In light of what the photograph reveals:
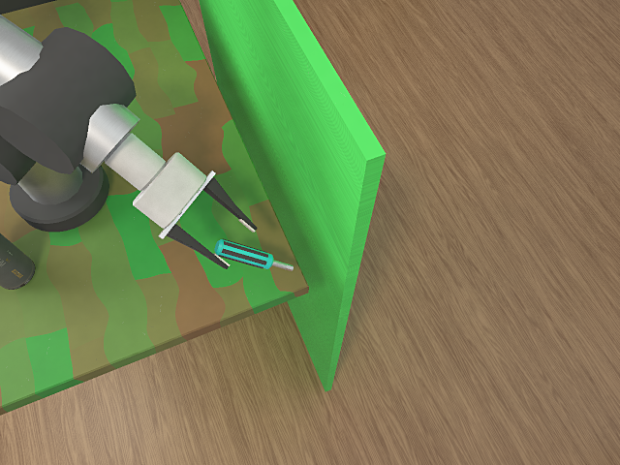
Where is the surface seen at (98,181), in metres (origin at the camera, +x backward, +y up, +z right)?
(-0.759, 0.078, -0.323)

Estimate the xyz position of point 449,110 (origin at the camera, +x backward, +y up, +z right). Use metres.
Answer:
(-2.075, 0.507, 0.584)

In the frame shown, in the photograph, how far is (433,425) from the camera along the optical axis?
1503mm

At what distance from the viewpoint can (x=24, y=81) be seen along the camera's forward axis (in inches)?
19.26

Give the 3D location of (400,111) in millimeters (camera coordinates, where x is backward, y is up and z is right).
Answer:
(-2071, 502, 377)

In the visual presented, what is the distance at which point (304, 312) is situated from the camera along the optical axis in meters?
1.330

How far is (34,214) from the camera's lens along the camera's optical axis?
732mm

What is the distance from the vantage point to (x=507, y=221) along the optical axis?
1.832 m

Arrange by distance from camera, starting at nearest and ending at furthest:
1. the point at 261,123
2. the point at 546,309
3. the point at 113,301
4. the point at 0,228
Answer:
1. the point at 113,301
2. the point at 0,228
3. the point at 261,123
4. the point at 546,309

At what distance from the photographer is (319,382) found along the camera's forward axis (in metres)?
1.561

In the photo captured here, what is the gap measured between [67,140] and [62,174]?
231 millimetres

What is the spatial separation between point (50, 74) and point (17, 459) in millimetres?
1396

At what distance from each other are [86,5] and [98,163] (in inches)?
24.95

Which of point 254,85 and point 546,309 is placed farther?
point 546,309

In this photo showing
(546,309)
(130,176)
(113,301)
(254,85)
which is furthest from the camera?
(546,309)

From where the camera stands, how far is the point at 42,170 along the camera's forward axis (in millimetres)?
675

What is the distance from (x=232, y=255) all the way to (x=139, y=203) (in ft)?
0.420

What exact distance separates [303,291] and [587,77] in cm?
202.8

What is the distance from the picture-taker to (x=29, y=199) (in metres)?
0.744

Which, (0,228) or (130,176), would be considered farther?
(0,228)

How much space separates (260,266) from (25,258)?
0.343 meters

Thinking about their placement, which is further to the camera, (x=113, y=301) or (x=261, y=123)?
(x=261, y=123)

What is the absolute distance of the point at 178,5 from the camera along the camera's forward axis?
99.7cm
